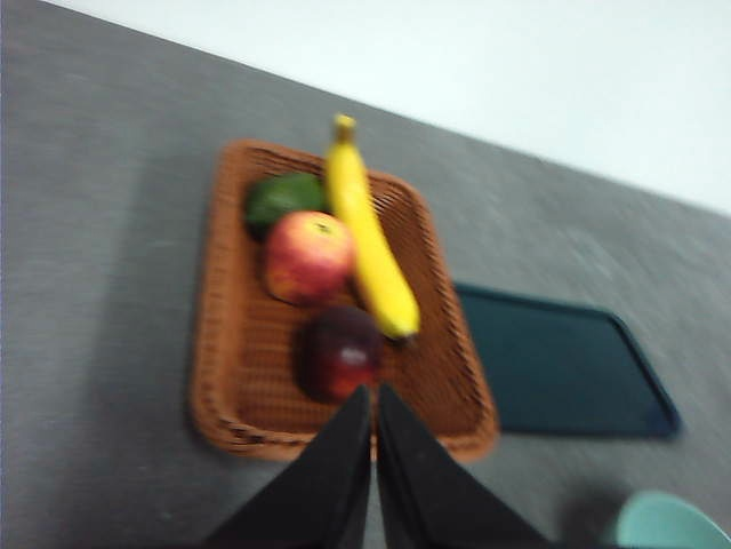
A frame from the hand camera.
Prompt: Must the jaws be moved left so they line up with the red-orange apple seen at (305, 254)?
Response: Yes

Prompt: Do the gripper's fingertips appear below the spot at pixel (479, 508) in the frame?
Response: No

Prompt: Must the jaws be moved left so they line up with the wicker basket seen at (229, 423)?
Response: Yes

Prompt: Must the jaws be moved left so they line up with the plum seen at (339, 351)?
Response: Yes

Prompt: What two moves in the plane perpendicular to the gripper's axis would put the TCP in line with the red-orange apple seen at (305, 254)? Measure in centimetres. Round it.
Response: 5 cm to the left; 5 cm down

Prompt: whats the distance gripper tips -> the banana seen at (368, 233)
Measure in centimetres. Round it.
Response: 32 cm

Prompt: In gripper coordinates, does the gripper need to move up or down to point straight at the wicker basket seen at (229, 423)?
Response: Down

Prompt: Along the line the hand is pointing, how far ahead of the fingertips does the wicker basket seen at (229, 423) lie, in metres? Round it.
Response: 0.12 m

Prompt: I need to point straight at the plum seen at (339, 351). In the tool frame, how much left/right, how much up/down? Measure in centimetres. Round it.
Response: 2 cm to the left; 9 cm down

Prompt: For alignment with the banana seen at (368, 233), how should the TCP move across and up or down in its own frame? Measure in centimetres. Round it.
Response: 1 cm to the left; 5 cm down

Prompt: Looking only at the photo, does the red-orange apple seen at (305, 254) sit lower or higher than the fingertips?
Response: Higher

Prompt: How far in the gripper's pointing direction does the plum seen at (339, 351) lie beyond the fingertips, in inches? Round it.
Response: 7 in

